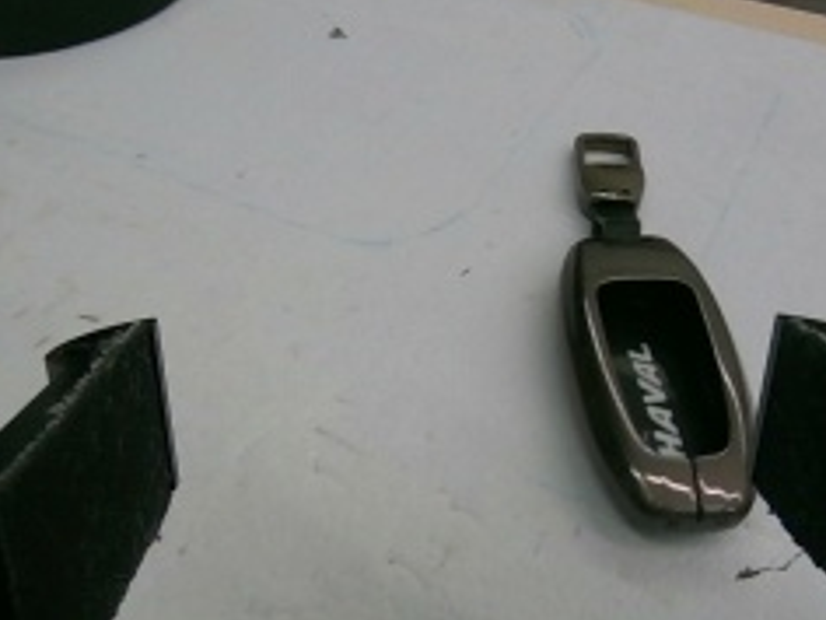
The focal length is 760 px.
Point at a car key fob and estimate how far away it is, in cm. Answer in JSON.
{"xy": [663, 387], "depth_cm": 18.4}
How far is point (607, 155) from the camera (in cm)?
25.2
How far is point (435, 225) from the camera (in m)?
0.24
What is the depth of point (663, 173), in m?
0.25
